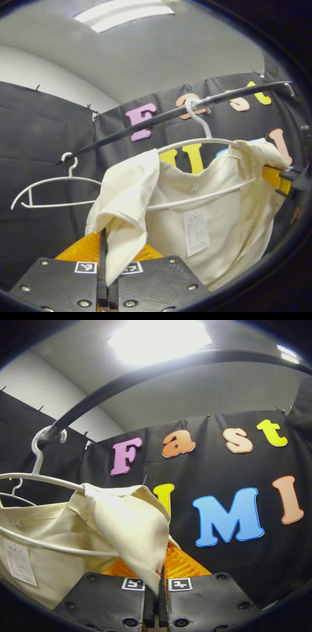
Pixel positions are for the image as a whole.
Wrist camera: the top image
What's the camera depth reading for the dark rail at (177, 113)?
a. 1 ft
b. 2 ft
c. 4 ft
a.
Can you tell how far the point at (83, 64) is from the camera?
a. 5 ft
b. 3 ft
a.
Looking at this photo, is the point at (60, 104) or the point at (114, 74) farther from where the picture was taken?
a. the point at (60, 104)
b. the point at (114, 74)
b.
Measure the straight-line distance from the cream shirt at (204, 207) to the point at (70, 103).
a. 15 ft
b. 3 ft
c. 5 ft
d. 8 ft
c.
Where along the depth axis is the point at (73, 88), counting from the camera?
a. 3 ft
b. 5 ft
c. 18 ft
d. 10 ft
b.
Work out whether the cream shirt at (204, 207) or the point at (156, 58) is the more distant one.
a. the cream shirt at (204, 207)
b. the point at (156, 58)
b.
